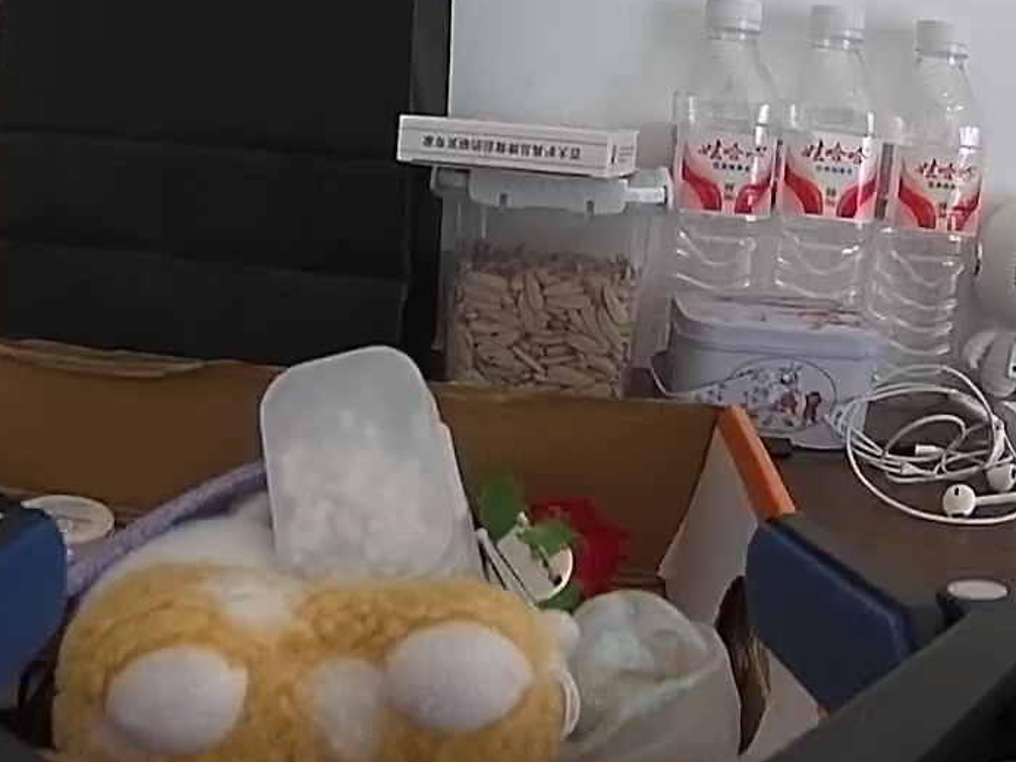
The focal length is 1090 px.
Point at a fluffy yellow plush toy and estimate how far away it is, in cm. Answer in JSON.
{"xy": [305, 689], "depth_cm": 18.6}
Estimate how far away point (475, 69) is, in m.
0.657
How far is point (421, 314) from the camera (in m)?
0.593
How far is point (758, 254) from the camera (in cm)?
59.2
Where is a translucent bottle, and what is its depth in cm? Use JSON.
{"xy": [364, 476], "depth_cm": 26.2}
